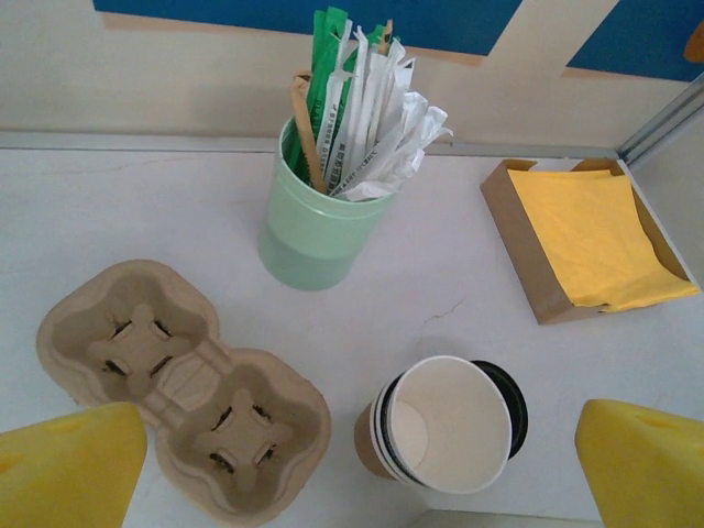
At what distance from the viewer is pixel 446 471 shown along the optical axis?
13.04 inches

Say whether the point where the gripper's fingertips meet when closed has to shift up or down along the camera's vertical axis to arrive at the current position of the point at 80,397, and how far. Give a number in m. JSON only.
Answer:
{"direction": "down", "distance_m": 0.053}

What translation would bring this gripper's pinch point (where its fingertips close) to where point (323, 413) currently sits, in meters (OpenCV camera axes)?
(-0.023, 0.075, 0.224)

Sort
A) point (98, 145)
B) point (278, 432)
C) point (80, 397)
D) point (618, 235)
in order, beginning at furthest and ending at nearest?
point (618, 235), point (98, 145), point (278, 432), point (80, 397)

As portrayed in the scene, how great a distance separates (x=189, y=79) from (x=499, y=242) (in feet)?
1.35

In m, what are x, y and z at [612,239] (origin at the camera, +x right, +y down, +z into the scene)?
(0.342, -0.032, 0.566)

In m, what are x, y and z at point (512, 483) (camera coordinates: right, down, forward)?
(0.154, 0.212, 0.414)

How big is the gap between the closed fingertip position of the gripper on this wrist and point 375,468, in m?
0.28

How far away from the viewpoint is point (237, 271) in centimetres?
43.7

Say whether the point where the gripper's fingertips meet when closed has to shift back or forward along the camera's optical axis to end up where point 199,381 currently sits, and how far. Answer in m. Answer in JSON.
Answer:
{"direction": "forward", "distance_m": 0.210}

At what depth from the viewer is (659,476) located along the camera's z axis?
0.230 ft

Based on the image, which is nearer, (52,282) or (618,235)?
(52,282)

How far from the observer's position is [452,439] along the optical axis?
0.35m

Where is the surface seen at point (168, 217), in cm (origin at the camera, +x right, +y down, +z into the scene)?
(-18.9, -4.7, 44.3)

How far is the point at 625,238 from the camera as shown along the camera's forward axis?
0.57 m

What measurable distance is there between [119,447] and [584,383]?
1.715 feet

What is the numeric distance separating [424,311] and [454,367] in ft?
0.54

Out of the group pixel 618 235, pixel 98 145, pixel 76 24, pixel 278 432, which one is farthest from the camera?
pixel 618 235

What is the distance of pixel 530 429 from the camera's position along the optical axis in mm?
447

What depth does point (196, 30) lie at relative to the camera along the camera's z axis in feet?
1.34

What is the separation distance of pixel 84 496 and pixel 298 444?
26.0 centimetres

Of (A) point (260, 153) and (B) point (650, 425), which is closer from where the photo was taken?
(B) point (650, 425)

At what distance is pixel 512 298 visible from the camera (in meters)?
0.52

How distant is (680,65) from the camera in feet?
2.00

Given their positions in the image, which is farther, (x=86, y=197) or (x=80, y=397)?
(x=86, y=197)

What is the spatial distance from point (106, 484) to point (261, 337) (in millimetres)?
334

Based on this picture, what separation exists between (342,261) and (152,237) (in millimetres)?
192
